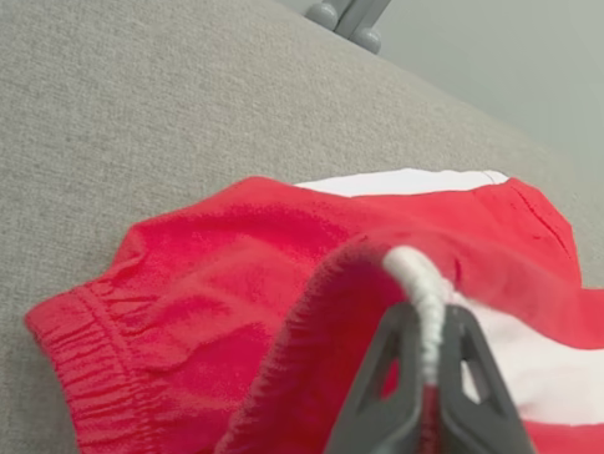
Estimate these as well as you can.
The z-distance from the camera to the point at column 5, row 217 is 223 millimeters.
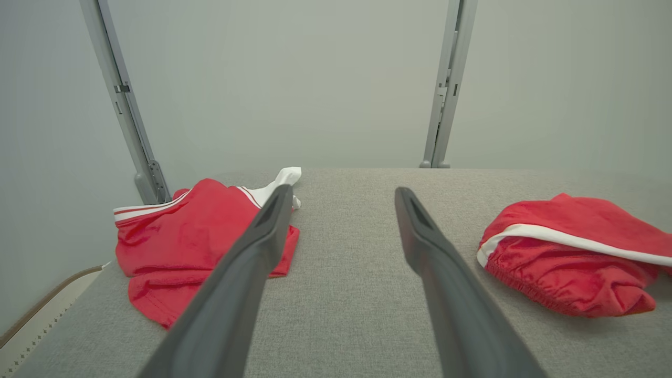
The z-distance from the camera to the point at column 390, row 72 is 778 millimeters.
